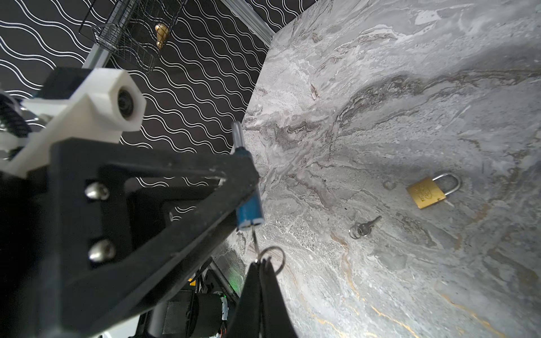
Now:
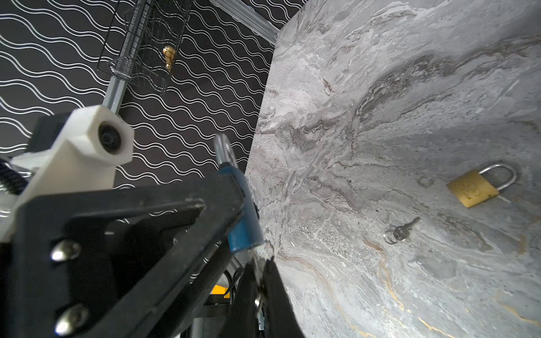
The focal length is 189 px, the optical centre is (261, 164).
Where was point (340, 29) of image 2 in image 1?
[331, 41]
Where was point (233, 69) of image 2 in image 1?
[225, 62]
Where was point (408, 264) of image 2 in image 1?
[367, 257]
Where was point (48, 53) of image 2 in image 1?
[22, 4]
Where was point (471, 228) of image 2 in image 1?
[422, 227]
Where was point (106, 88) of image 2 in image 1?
[86, 55]
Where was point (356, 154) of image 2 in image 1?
[333, 156]
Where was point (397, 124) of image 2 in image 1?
[371, 132]
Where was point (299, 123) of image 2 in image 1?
[283, 122]
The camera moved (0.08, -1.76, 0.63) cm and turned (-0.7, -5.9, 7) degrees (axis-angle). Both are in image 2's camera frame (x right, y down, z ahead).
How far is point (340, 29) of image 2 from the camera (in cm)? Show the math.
In image 1: (331, 41)
Lens distortion: small, but non-square pixels can throw off triangulation
Depth by eye ~ 38.5 cm
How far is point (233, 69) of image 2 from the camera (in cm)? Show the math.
In image 1: (225, 62)
Lens distortion: small, but non-square pixels can throw off triangulation
Depth by eye ~ 65.7 cm
